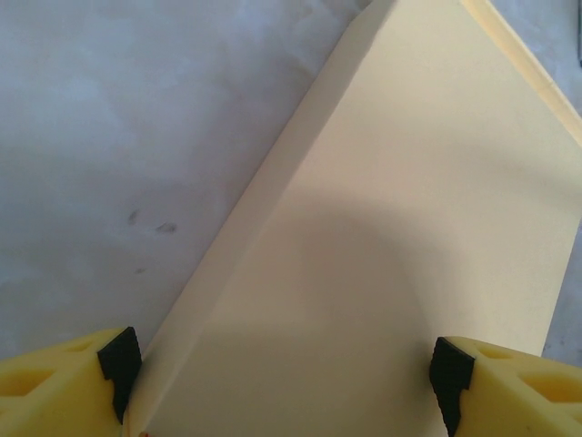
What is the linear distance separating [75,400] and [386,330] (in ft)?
0.260

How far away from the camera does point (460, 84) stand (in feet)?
0.430

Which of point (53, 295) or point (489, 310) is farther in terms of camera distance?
point (489, 310)

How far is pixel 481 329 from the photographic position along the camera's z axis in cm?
12.0

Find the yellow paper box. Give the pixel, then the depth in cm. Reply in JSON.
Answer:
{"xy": [409, 228], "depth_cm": 11.2}

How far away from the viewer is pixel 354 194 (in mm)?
105

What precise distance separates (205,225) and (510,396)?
0.085 metres

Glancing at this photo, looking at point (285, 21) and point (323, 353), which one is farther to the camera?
point (285, 21)

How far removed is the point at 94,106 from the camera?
9.9 cm

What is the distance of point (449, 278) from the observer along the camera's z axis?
117 millimetres

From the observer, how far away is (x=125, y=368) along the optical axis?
8.6cm

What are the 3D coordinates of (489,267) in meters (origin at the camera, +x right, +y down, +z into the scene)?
(0.073, 0.016, 0.126)

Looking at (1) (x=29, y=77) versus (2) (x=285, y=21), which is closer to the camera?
(1) (x=29, y=77)

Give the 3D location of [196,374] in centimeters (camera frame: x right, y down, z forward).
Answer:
(-2.0, 3.5, 8.2)

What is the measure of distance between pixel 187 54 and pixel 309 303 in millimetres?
85

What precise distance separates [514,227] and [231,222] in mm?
107

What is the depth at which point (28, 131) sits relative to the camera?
9.1 centimetres

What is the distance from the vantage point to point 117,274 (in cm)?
9.8
